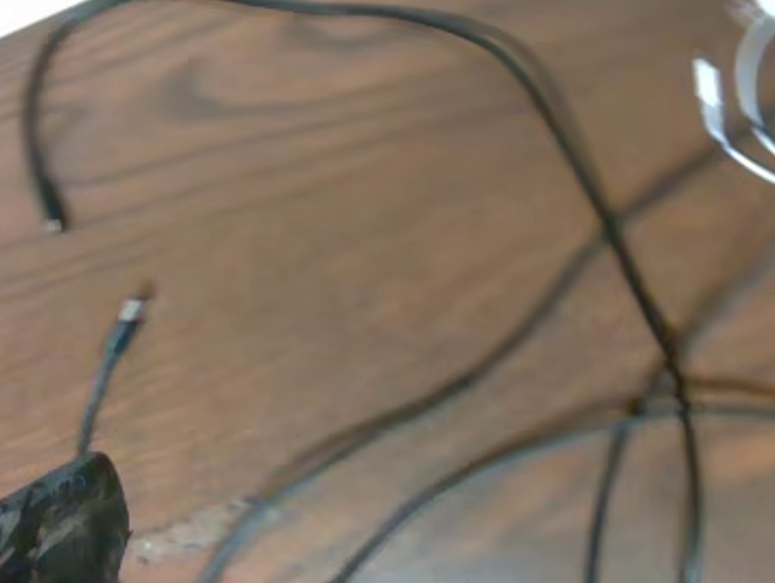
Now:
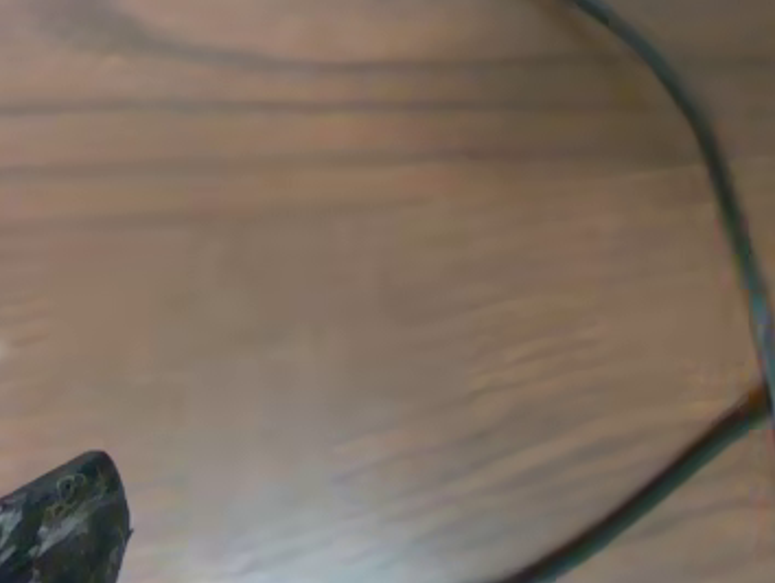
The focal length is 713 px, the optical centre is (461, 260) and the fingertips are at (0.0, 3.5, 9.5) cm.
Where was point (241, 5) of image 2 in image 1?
[270, 78]
